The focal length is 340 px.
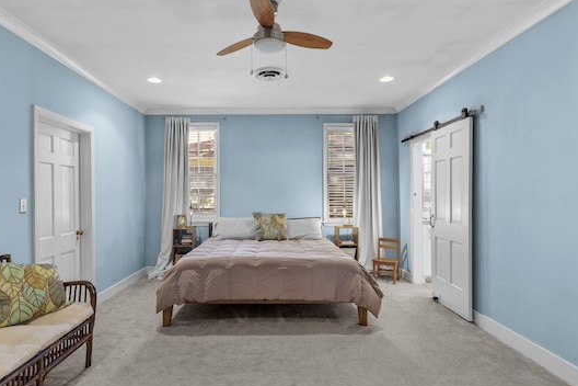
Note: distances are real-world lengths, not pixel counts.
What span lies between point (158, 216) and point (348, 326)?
3.70 m

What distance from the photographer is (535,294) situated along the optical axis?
2.82 meters

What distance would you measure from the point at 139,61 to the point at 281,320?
3143 millimetres

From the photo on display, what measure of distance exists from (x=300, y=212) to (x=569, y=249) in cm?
370

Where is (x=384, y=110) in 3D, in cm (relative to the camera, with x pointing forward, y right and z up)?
(582, 159, 138)

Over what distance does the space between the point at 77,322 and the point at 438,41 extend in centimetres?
384

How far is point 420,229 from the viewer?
519cm

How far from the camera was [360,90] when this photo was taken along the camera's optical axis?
4.81m

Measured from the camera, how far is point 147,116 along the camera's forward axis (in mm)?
5647

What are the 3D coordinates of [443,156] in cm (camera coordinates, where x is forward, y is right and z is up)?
(408, 179, 42)

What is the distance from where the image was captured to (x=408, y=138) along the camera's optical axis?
5211mm

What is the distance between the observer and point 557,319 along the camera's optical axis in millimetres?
2609

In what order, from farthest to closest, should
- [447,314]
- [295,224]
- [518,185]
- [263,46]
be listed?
[295,224] > [447,314] > [518,185] > [263,46]

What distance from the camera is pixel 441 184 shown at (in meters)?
4.12

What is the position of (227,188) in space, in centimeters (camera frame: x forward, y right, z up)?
(571, -106, 8)

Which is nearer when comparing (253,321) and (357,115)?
(253,321)

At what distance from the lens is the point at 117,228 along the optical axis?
4610 millimetres

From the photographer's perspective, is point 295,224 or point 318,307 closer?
point 318,307

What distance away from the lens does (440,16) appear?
2.88 m

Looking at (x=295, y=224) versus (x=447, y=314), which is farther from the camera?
(x=295, y=224)

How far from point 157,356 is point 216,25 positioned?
2794 mm

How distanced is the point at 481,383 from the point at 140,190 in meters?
5.00

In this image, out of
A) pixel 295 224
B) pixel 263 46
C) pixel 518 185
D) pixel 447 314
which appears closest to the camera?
pixel 263 46
